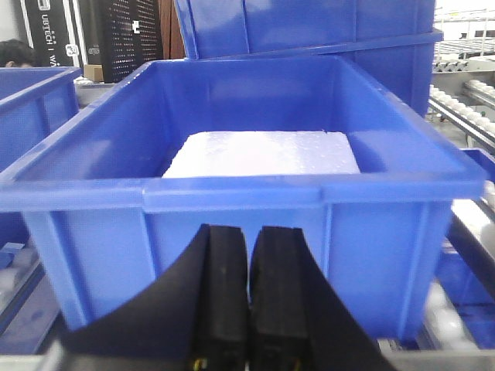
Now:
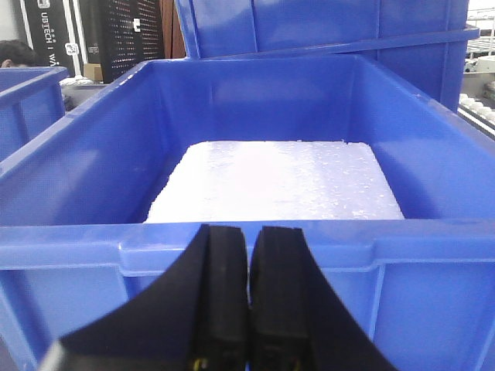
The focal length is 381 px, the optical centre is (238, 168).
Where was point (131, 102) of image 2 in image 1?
[138, 97]
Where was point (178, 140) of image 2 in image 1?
[178, 131]
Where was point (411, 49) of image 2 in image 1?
[385, 50]
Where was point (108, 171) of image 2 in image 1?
[121, 154]
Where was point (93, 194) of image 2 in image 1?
[110, 172]
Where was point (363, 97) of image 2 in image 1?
[341, 92]
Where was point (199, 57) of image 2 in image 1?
[198, 58]
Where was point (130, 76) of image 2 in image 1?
[137, 75]
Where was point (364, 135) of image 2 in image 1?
[341, 126]
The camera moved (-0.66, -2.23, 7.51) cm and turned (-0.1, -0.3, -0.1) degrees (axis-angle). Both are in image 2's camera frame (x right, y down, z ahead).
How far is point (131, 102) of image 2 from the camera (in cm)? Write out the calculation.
Match in image 1: (138, 97)
Lens distortion: small
Without the rotation = (138, 97) rotated by (0.1, 0.3, 0.1) degrees = (140, 96)
Disparity in x = 140 − 131 = 9 px, too small to triangulate
Depth by eye ≈ 50.3 cm
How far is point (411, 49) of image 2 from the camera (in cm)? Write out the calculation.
Match in image 1: (385, 50)
Lens distortion: small
Without the rotation = (385, 50) rotated by (0.1, 0.3, 0.1) degrees = (388, 49)
Disparity in x = 388 − 411 = -23 px
Pixels from centre = 388 − 238 = 150 px
Depth = (focal length × move right − pixels from centre × move ahead) ÷ disparity = (381 × (-0.66) − 150 × 7.51) ÷ (-23) = (-251.46 − 1126.5) ÷ (-23) = -1377.96 ÷ (-23) = 59.9 cm
